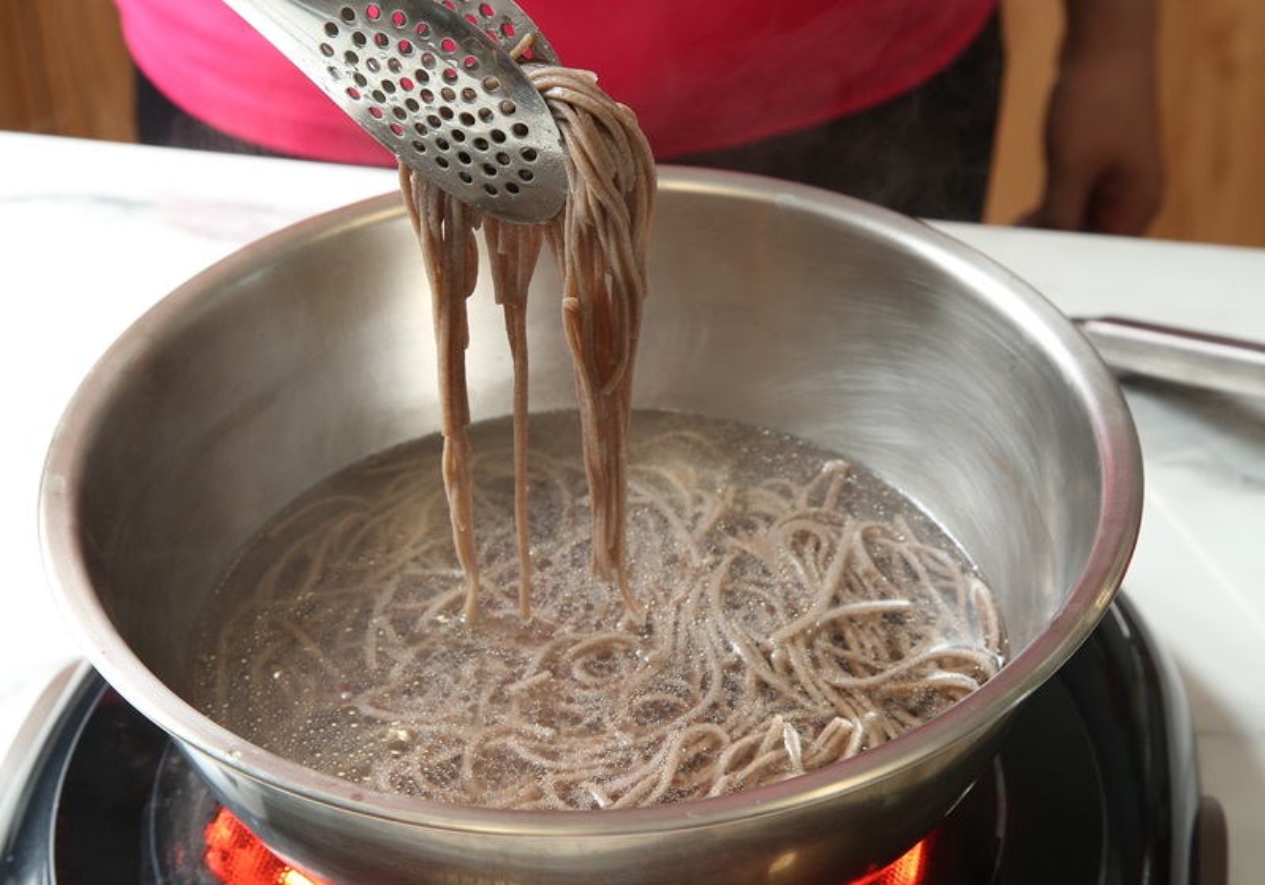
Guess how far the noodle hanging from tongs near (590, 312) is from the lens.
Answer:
~540 mm
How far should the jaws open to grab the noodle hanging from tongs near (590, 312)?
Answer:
~53 mm
